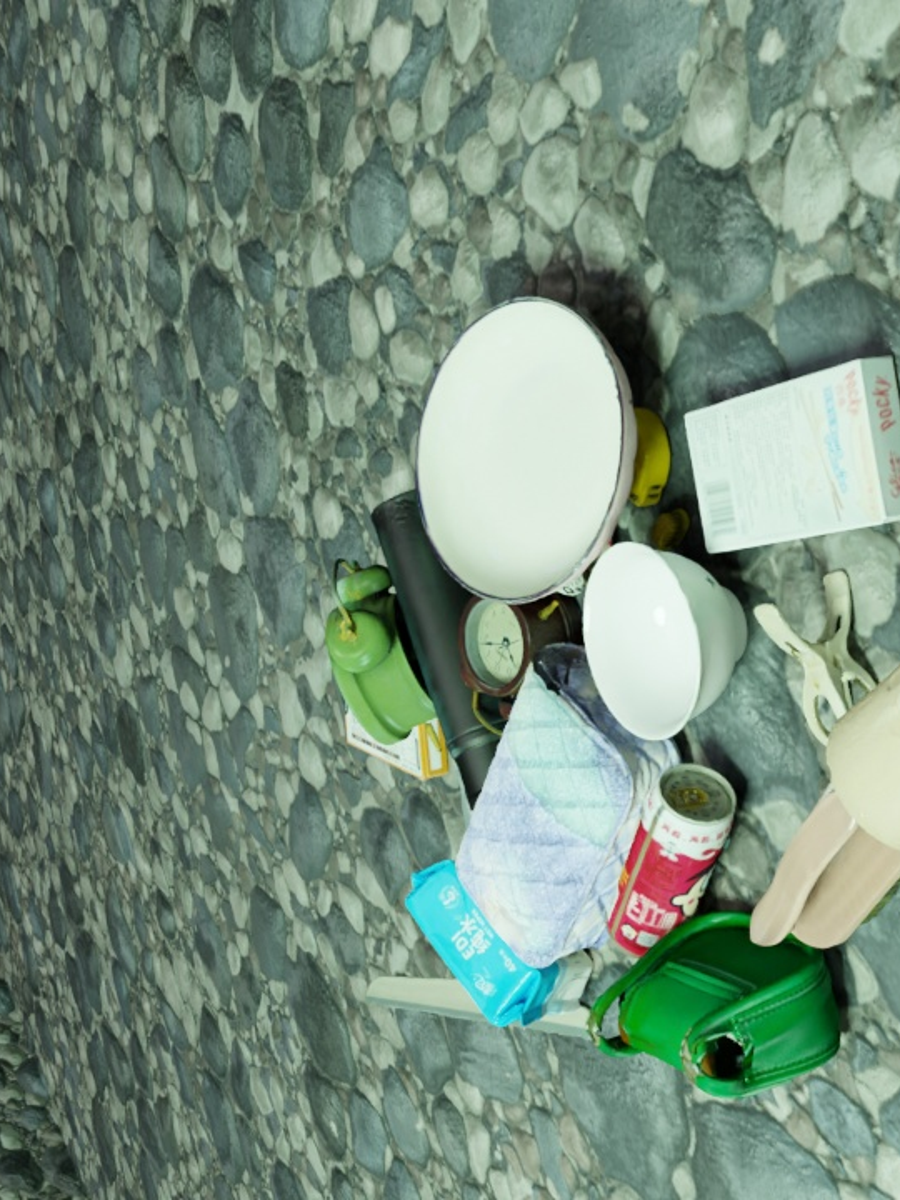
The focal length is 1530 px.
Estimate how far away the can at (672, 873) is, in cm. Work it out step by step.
Opposite edges: (711, 768), (630, 956)
Actual span ≈ 12.9 cm
Span in the image = √((711 - 630)² + (956 - 768)²) = 205 px
Distance = focal length × actual span / span in the image = 1530 × 12.9 / 205 = 96.3 cm
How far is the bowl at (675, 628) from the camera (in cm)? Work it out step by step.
Opposite edges: (647, 545), (648, 740)
Actual span ≈ 11.8 cm
Span in the image = √((648 - 647)² + (740 - 545)²) = 195 px
Distance = focal length × actual span / span in the image = 1530 × 11.8 / 195 = 92.6 cm
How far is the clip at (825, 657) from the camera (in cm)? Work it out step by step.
Opposite edges: (760, 603), (827, 743)
Actual span ≈ 8.4 cm
Span in the image = √((827 - 760)² + (743 - 603)²) = 155 px
Distance = focal length × actual span / span in the image = 1530 × 8.4 / 155 = 82.9 cm
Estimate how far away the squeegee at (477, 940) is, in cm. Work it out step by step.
Opposite edges: (366, 987), (588, 1025)
Actual span ≈ 17.9 cm
Span in the image = √((588 - 366)² + (1025 - 987)²) = 225 px
Distance = focal length × actual span / span in the image = 1530 × 17.9 / 225 = 121.7 cm
